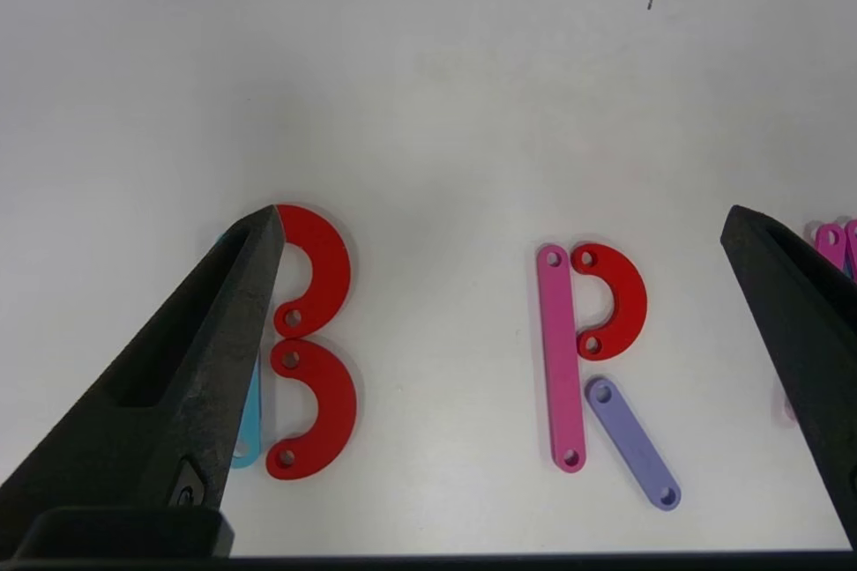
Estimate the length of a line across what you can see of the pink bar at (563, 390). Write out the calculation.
True size ≈ 13.2 cm
Edge pixels: (552, 244), (570, 472)
Apparent size = sqrt((570 - 552)^2 + (472 - 244)^2) = 229 px
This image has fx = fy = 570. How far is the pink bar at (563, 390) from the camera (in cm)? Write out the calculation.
Depth = focal length * true size / apparent size = 570 * 13.2 / 229 = 32.9 cm
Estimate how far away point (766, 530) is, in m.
0.345
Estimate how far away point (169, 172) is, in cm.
30.9
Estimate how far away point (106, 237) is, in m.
0.299
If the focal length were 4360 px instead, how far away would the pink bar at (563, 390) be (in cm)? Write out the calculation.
Depth = focal length * true size / apparent size = 4360 * 13.2 / 229 = 251.3 cm
